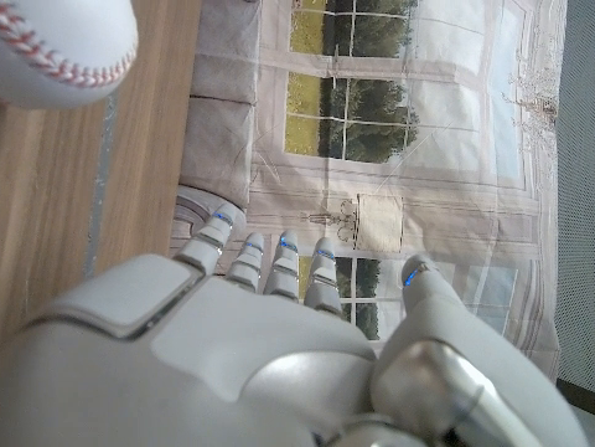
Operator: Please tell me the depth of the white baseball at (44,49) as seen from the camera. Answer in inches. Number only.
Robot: 3.8
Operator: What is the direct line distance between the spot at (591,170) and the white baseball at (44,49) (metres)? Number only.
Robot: 1.743
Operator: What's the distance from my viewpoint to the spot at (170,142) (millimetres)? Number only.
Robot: 432
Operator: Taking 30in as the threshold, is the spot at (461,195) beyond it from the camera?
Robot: No.
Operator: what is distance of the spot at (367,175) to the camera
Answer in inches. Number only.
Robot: 22.9
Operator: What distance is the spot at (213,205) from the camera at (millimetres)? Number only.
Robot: 531
